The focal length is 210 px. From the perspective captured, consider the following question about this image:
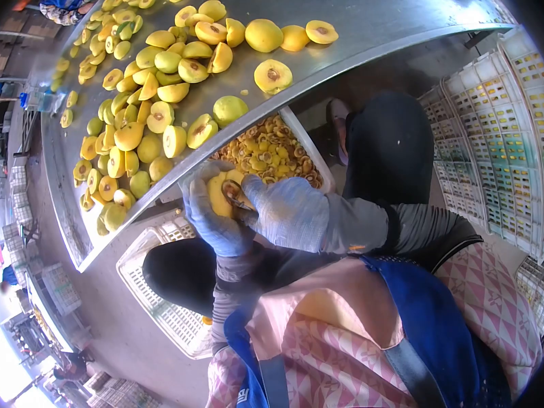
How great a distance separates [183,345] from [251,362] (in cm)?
75.3

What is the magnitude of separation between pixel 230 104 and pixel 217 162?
0.435 feet

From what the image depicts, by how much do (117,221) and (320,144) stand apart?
673 mm

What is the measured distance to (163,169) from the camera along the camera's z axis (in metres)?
0.383

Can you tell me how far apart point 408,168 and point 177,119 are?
454 millimetres

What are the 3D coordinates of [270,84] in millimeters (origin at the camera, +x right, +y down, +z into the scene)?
(0, -198, 306)

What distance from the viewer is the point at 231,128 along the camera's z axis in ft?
1.041

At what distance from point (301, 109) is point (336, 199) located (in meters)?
0.563

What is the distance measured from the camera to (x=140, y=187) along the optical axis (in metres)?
0.401

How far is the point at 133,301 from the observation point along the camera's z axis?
1054mm

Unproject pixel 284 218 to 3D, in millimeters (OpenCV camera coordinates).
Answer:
(13, 16, 233)

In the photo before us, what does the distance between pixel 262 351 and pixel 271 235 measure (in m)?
0.138

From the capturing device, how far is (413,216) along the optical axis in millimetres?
235

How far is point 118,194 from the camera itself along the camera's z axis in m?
0.390

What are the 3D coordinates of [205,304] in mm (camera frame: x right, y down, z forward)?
(-129, 197, 361)

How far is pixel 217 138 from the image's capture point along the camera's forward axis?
32.6 centimetres

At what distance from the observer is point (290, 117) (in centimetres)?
46.6

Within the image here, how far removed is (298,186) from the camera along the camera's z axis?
258 millimetres
